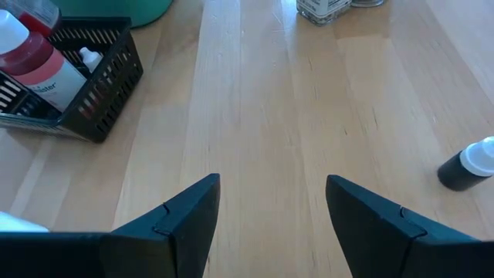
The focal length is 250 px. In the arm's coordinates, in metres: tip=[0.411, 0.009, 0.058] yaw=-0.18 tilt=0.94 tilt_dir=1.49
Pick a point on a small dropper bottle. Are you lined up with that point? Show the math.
Small dropper bottle: pixel (469, 164)
Spot straight below the gripper: (279, 224)
Gap right in the image ≈ 0.107 m
Gap up in the image ≈ 0.020 m
Image right, in the arm's axes = (cos(yaw), sin(yaw)) = (cos(-0.18), sin(-0.18)) = (0.984, -0.179)
Image up, in the arm's axes = (-sin(yaw), cos(yaw)) = (0.179, 0.984)
Move = gap right · image right + gap up · image up = 0.107 · (0.984, -0.179) + 0.020 · (0.179, 0.984) = (0.109, 0.001) m
Goal = tip + move = (0.411, 0.009) + (0.109, 0.001) = (0.520, 0.010) m
Length of the move = √(0.109² + 0.001²) = 0.109 m
Lined up (within 0.02 m)? 0.109 ≥ 0.02, so no
